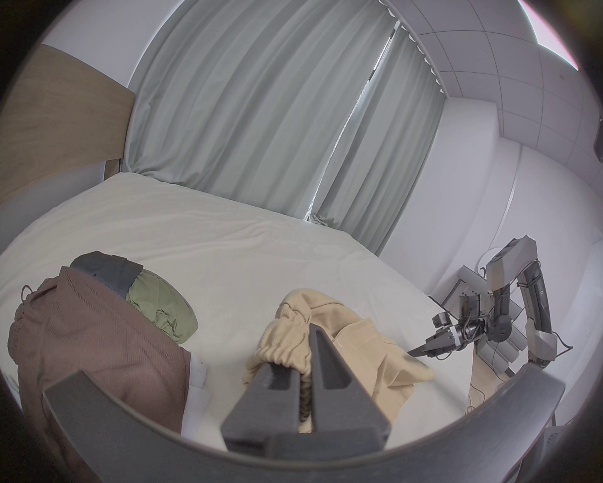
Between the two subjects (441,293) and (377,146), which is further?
(441,293)

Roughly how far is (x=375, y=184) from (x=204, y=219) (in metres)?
1.61

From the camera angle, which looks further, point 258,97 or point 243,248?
point 258,97

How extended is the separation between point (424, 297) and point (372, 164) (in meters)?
1.29

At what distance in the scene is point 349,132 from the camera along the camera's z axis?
3.852 feet

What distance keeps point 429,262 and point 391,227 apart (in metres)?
0.69

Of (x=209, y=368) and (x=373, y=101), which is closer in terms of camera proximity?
(x=209, y=368)

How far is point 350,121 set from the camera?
45.03 inches

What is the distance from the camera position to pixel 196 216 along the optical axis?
0.59 meters

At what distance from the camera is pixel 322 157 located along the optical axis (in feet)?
3.97

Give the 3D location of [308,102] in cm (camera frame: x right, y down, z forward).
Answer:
(5.0, -99.1, 93.6)

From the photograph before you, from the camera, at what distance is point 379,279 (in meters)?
0.83

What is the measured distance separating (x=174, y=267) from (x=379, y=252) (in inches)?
91.43

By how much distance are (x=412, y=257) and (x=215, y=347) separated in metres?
2.29

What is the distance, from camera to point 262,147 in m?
1.00

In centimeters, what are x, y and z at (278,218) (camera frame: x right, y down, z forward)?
(-15.6, -16.6, 112.5)

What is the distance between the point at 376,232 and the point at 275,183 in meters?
1.42

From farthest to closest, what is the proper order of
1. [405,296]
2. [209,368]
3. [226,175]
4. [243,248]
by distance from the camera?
[226,175]
[405,296]
[243,248]
[209,368]

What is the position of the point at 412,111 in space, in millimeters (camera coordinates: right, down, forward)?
(1240, -1443, 1275)

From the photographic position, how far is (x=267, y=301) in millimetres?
371

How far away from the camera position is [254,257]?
20.53 inches

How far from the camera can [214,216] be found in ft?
2.24

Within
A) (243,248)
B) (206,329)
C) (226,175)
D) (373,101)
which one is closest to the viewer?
(206,329)
